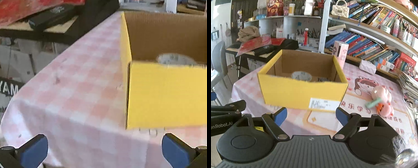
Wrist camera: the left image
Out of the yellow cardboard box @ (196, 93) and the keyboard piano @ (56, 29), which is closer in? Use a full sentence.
Comparing the yellow cardboard box @ (196, 93) and the keyboard piano @ (56, 29), the smaller distance from the camera belongs to the yellow cardboard box.
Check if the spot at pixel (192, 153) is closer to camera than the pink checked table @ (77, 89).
yes
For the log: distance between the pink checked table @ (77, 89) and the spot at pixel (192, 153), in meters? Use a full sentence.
As the crow flies, the pink checked table @ (77, 89) to the spot at pixel (192, 153) is 0.314 m.
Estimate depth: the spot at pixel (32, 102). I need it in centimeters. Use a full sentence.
The spot at pixel (32, 102) lies at roughly 36.7 cm from the camera.
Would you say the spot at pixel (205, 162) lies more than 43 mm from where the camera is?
yes
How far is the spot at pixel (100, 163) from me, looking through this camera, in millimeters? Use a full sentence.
From where the picture was taken, the spot at pixel (100, 163) is about 374 mm away.
